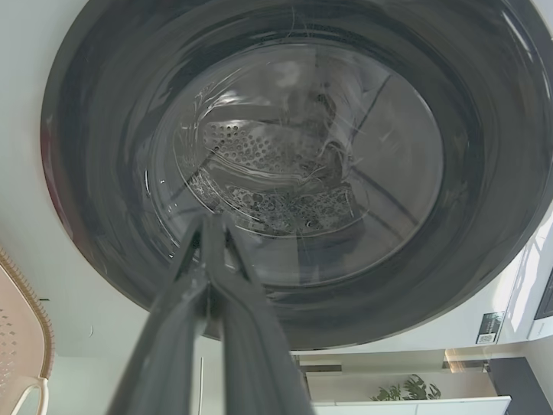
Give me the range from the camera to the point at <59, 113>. around 30.4 cm
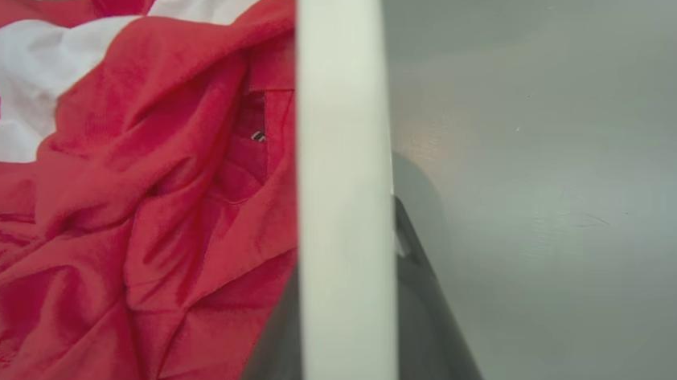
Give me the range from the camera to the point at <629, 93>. around 16.8 cm
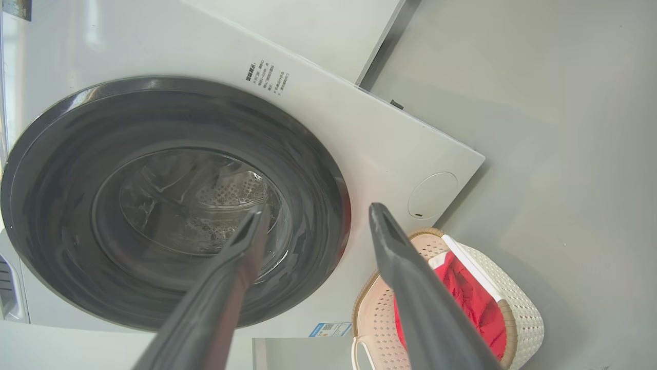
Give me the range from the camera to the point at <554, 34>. around 43.8 cm
